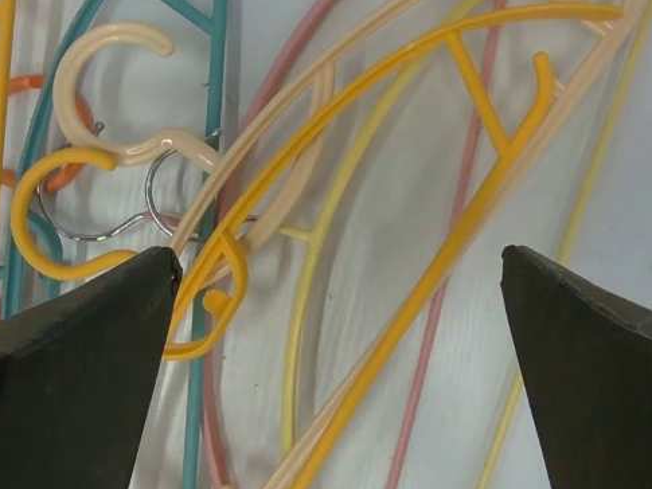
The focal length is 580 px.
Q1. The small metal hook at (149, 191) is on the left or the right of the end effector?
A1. left

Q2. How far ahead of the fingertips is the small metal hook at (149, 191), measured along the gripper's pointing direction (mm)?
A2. 99

